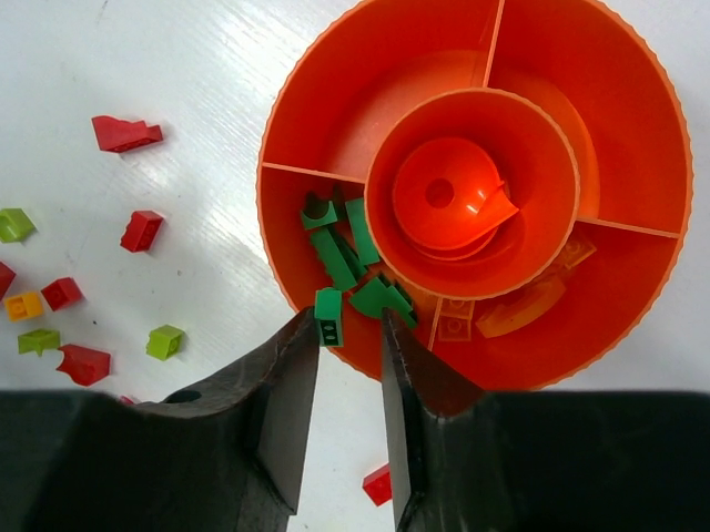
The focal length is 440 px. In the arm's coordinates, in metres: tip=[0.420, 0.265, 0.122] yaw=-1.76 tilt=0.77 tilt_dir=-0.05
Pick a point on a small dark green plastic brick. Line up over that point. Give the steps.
Small dark green plastic brick: at (330, 316)
Where the gripper would land: (348, 317)
Gap right in the picture ≈ -0.004 m
Gap up in the picture ≈ 0.003 m
Picture right, in the arm's axes = (cos(yaw), sin(yaw)) = (cos(-1.76), sin(-1.76)) = (-0.188, -0.982)
Picture up, in the arm's axes = (-sin(yaw), cos(yaw)) = (0.982, -0.188)
Move = gap right · picture right + gap up · picture up = -0.004 · (-0.188, -0.982) + 0.003 · (0.982, -0.188) = (0.004, 0.003) m
Target = tip + move = (0.420, 0.265) + (0.004, 0.003) = (0.424, 0.268) m
Distance to move = √(0.004² + 0.003²) = 0.005 m
Lined up before moving (within 0.02 m)? 0.005 < 0.02, so yes
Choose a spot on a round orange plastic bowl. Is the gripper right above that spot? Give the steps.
Round orange plastic bowl: at (666, 133)
Where the gripper would land: (348, 317)
Gap right in the picture ≈ 0.105 m
Gap up in the picture ≈ 0.062 m
Picture right, in the arm's axes = (cos(yaw), sin(yaw)) = (cos(-1.76), sin(-1.76)) = (-0.188, -0.982)
Picture up, in the arm's axes = (-sin(yaw), cos(yaw)) = (0.982, -0.188)
Move = gap right · picture right + gap up · picture up = 0.105 · (-0.188, -0.982) + 0.062 · (0.982, -0.188) = (0.041, -0.115) m
Target = tip + move = (0.420, 0.265) + (0.041, -0.115) = (0.461, 0.150) m
Distance to move = √(0.041² + (-0.115)²) = 0.122 m
Lined up (within 0.02 m)? 0.122 ≥ 0.02, so no
